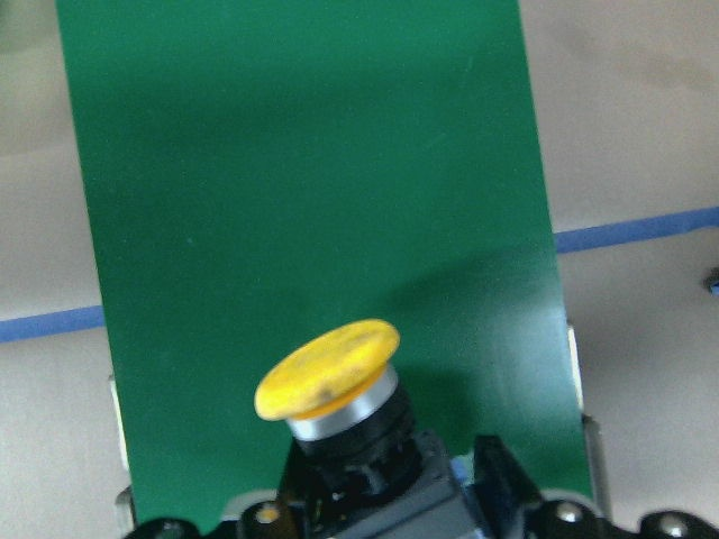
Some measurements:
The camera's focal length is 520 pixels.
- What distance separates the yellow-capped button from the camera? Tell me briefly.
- The camera is separated from the yellow-capped button by 13.3cm.
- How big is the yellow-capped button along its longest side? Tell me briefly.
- At its longest, the yellow-capped button measures roughly 4.3cm.
